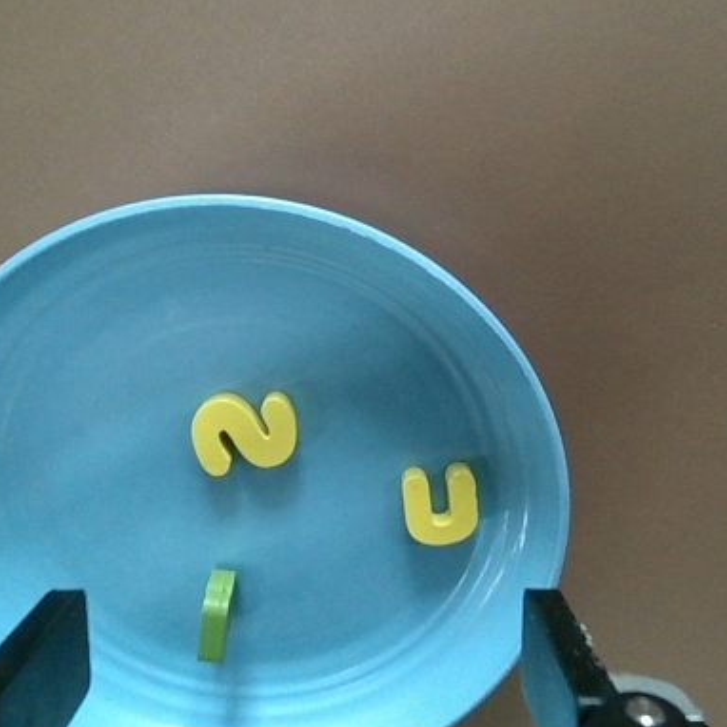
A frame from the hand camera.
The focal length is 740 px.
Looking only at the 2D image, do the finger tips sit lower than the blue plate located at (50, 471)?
Yes.
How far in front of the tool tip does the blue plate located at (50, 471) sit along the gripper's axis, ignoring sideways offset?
6.6 cm.
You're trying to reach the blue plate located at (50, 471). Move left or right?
Left.
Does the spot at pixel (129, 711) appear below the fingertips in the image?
Yes.
